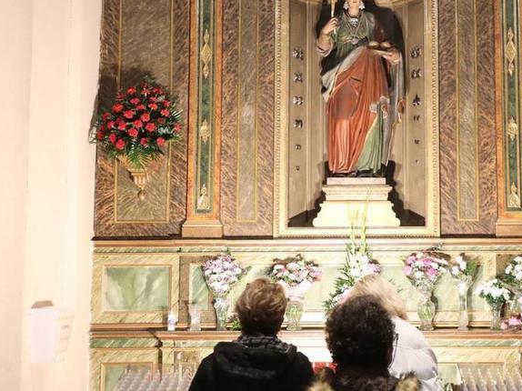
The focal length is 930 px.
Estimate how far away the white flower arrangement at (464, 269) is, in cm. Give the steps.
Edges: (450, 262), (476, 274)
Actual size ~ 26.6 cm
Apparent size = sqrt((476 - 450)**2 + (274 - 262)**2) = 29 px
Depth = focal length * actual size / apparent size = 930 * 26.6 / 29 = 853.0 cm
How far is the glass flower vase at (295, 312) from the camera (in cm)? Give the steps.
Edges: (295, 299), (293, 330)
Actual size ~ 29.0 cm
Apparent size = sqrt((295 - 293)**2 + (330 - 299)**2) = 31 px
Depth = focal length * actual size / apparent size = 930 * 29.0 / 31 = 870.0 cm
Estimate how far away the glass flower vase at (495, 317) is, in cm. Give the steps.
Edges: (496, 303), (496, 329)
Actual size ~ 23.8 cm
Apparent size = 329 - 303 = 26 px
Depth = focal length * actual size / apparent size = 930 * 23.8 / 26 = 851.3 cm
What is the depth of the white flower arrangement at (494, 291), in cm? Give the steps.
Edges: (483, 282), (508, 302)
Actual size ~ 28.9 cm
Apparent size = sqrt((508 - 483)**2 + (302 - 282)**2) = 32 px
Depth = focal length * actual size / apparent size = 930 * 28.9 / 32 = 839.9 cm
